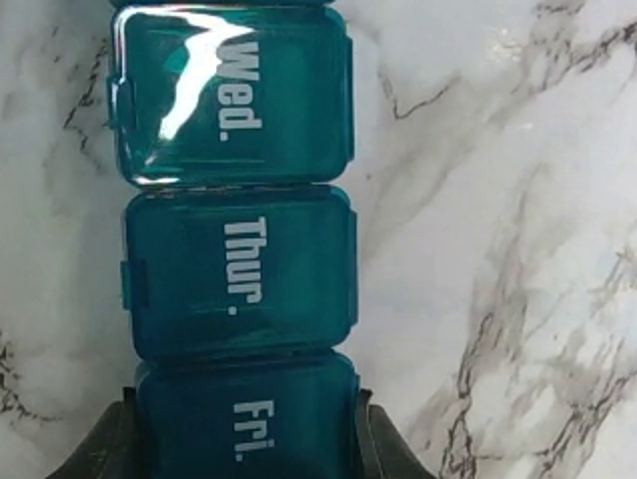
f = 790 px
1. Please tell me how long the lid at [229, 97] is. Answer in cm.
~3.9 cm
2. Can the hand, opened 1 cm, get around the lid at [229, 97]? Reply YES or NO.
NO
